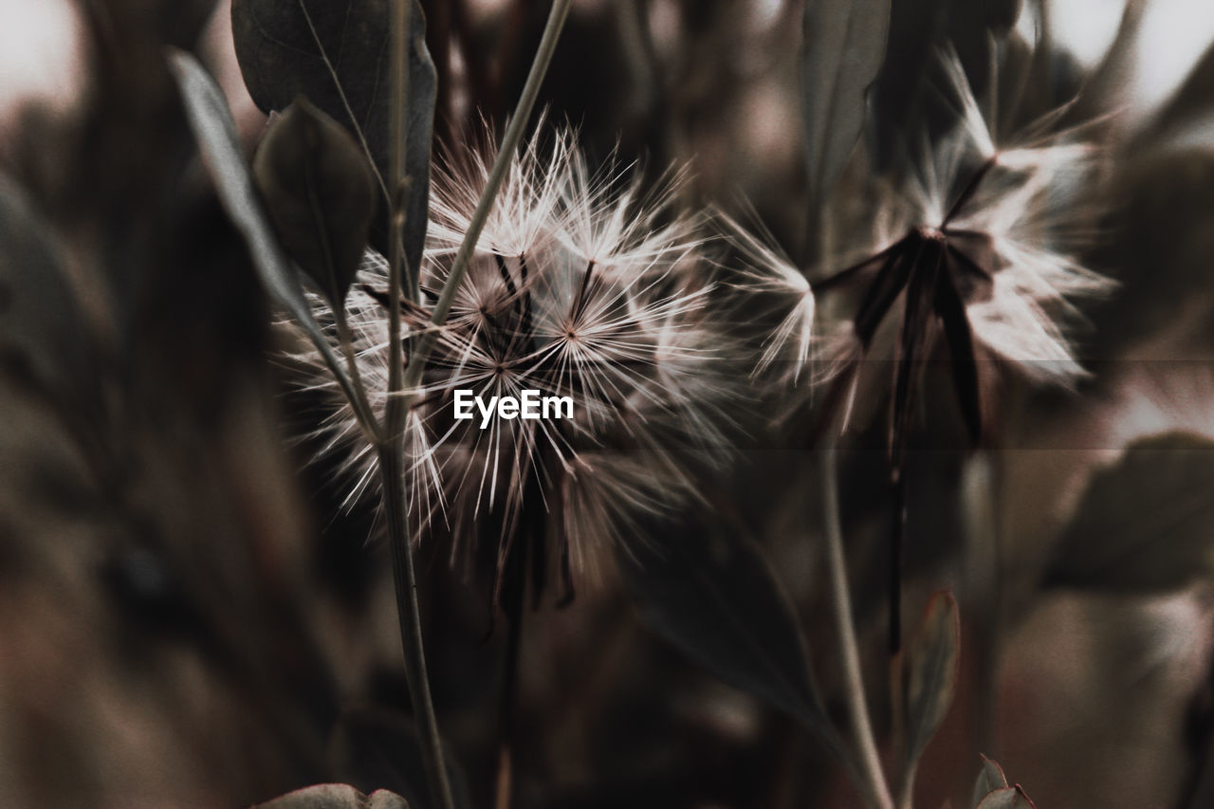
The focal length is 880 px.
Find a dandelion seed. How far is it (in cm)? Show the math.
Pixel: (554, 337)
Edge pixels: (499, 574), (572, 137)
Apparent size = sqrt((572 - 499)^2 + (574 - 137)^2) = 443 px
Physical size: about 3.8 cm
Distance = focal length * physical size / apparent size = 880 * 3.8 / 443 = 7.5 cm
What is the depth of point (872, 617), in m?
0.083
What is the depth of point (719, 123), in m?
0.080
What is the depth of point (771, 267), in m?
0.079
